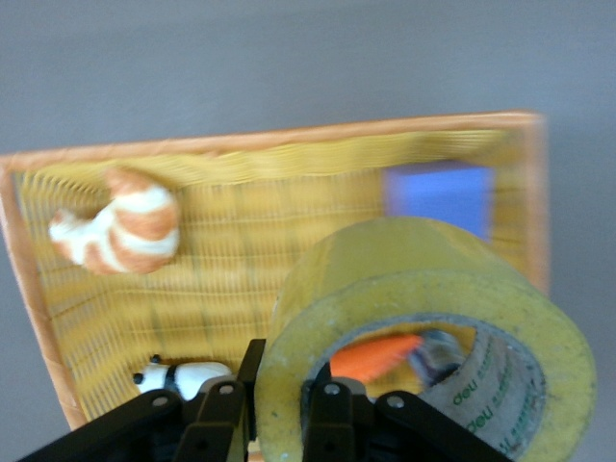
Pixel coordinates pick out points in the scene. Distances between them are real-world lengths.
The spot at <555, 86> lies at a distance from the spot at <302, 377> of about 0.33 m.
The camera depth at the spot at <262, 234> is 0.34 m.
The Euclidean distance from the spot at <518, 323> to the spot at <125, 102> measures 0.33 m.
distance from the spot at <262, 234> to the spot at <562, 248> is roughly 0.28 m
